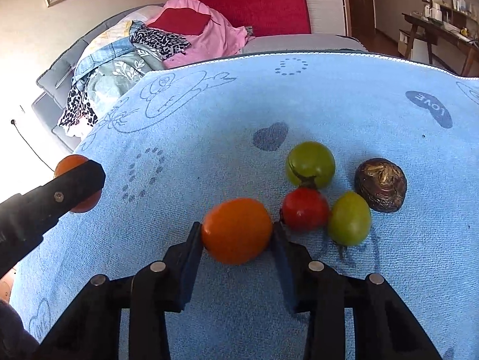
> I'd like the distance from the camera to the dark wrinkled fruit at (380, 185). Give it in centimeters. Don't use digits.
Eleven centimetres.
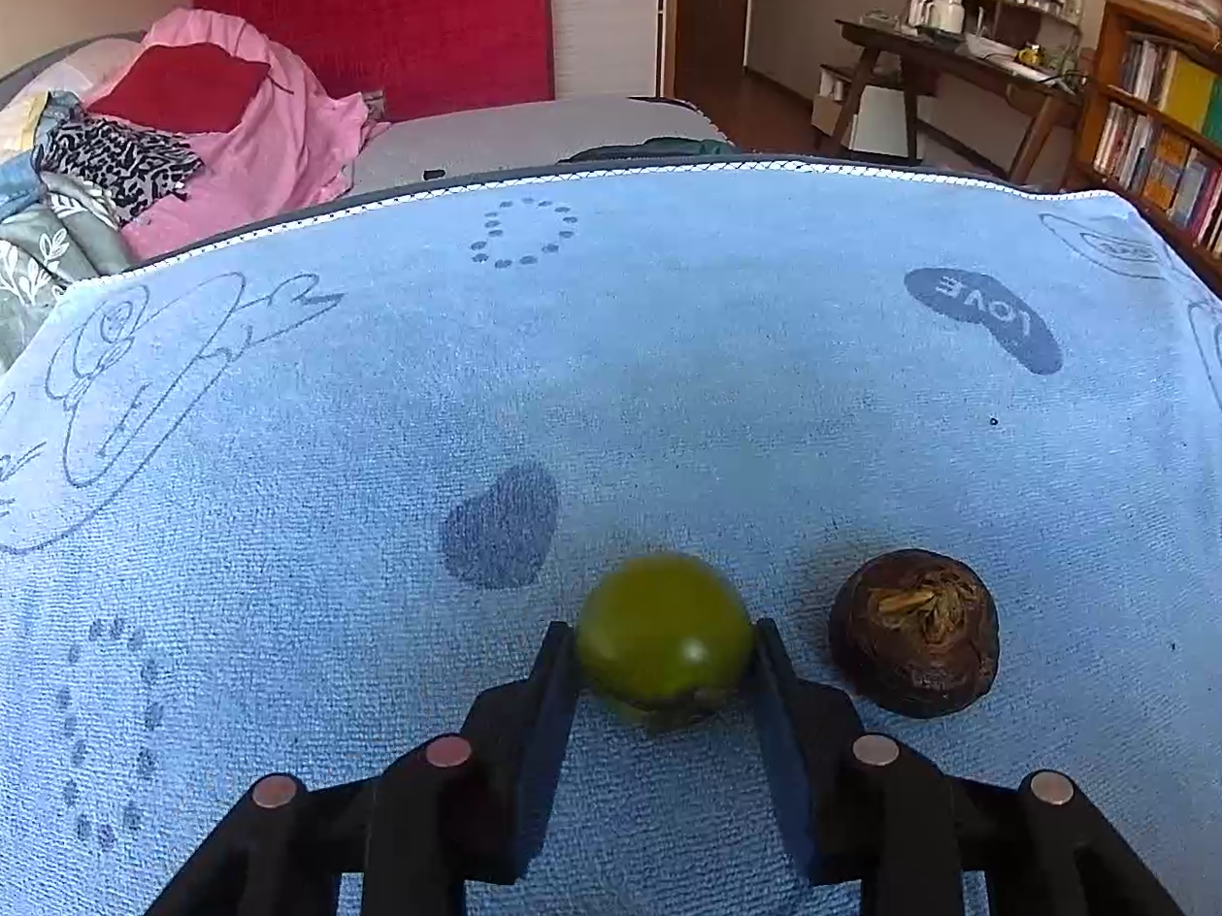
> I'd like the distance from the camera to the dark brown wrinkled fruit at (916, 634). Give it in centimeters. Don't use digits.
Eleven centimetres.
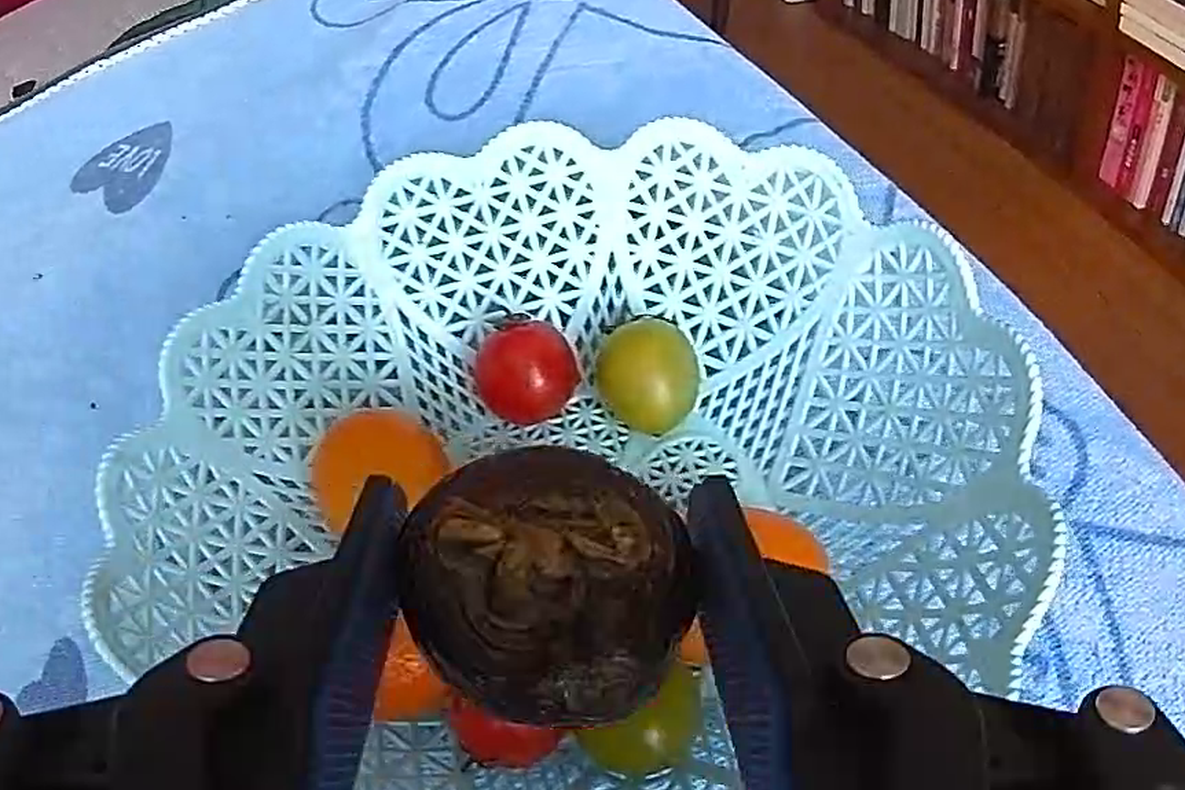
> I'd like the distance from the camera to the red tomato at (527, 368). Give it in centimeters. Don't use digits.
Twenty-three centimetres.
